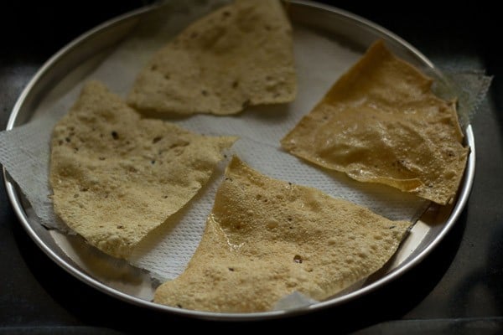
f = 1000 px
**Please, the length of the fried papad piece near (277, 247)? In centimeters, please.**
13.5 cm.

